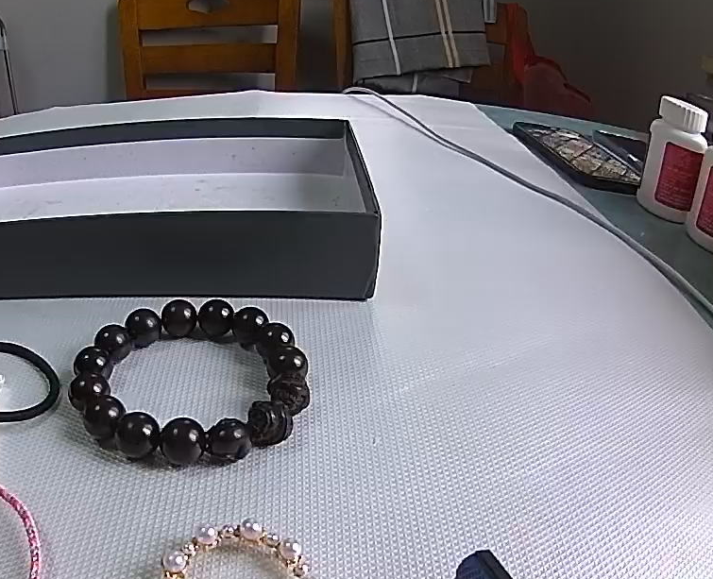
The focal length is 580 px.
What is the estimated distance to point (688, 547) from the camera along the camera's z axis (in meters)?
0.16

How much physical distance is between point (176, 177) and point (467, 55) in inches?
38.03

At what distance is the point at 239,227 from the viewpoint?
234 mm

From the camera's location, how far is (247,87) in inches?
49.48

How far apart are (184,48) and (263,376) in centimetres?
120.0

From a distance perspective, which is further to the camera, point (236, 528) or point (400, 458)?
point (400, 458)

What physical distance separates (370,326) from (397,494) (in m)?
0.09

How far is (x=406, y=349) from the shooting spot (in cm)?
23.0

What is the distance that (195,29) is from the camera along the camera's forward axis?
121.8 centimetres

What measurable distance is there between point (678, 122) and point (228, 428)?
41.0 centimetres

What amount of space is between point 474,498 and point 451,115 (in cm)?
50.6

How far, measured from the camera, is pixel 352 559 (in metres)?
0.14

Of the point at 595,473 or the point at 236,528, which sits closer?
the point at 236,528

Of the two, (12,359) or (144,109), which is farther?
(144,109)

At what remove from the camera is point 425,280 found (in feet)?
0.92

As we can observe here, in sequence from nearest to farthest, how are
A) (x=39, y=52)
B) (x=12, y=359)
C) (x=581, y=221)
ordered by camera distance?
(x=12, y=359)
(x=581, y=221)
(x=39, y=52)

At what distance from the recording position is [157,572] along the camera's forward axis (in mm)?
131

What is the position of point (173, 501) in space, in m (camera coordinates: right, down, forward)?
(-0.052, 0.060, 0.153)

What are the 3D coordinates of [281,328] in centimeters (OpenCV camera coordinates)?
(-2.7, 1.4, 21.2)

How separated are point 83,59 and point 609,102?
1.20 metres

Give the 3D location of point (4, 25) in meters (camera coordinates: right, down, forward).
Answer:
(-0.786, -0.694, 1.123)

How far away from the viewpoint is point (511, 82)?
3.836 feet

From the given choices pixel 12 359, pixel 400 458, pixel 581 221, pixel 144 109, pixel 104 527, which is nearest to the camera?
pixel 104 527
